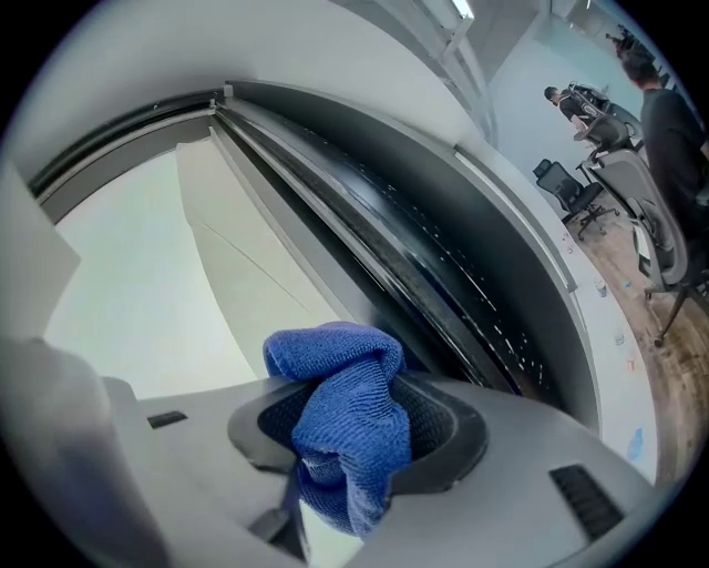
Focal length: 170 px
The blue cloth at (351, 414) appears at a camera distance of seven centimetres.
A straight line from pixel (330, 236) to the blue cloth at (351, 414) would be eleven centimetres long.
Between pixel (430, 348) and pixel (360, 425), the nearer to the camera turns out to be pixel (360, 425).
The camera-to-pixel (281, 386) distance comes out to seven centimetres.
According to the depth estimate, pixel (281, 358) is eight centimetres from the camera.
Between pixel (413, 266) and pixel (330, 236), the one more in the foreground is pixel (413, 266).
